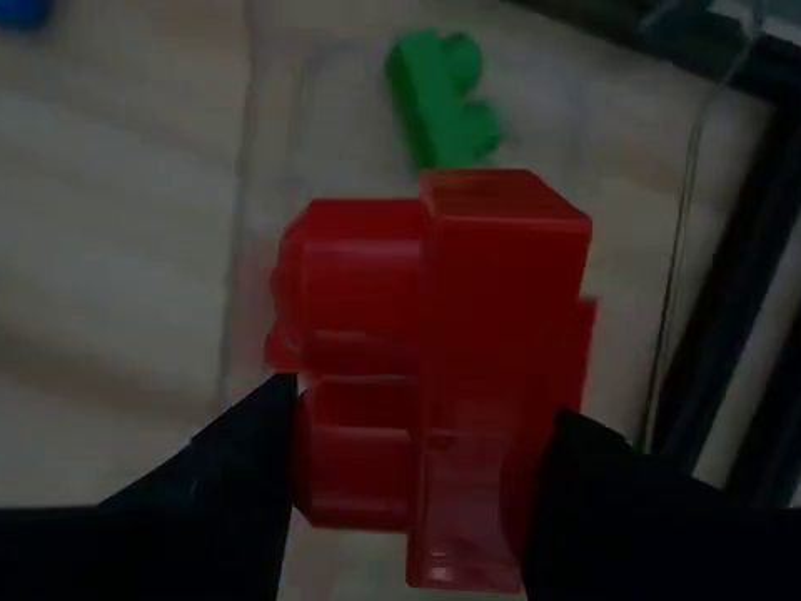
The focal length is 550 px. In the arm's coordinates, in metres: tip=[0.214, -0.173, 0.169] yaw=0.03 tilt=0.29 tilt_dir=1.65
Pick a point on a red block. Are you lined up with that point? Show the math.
Red block: pixel (448, 353)
Going straight down, the gripper lands at: (396, 395)
Gap right in the picture ≈ 0.004 m
Gap up in the picture ≈ 0.014 m
Picture right, in the arm's axes = (cos(yaw), sin(yaw)) = (cos(0.03), sin(0.03)) = (1.000, 0.030)
Picture up, in the arm's axes = (-sin(yaw), cos(yaw)) = (-0.030, 1.000)
Move = gap right · picture right + gap up · picture up = 0.004 · (1.000, 0.030) + 0.014 · (-0.030, 1.000) = (0.004, 0.014) m
Goal = tip + move = (0.214, -0.173) + (0.004, 0.014) = (0.218, -0.159) m
Distance to move = √(0.004² + 0.014²) = 0.015 m
Lined up (within 0.02 m)? 0.015 < 0.02, so yes
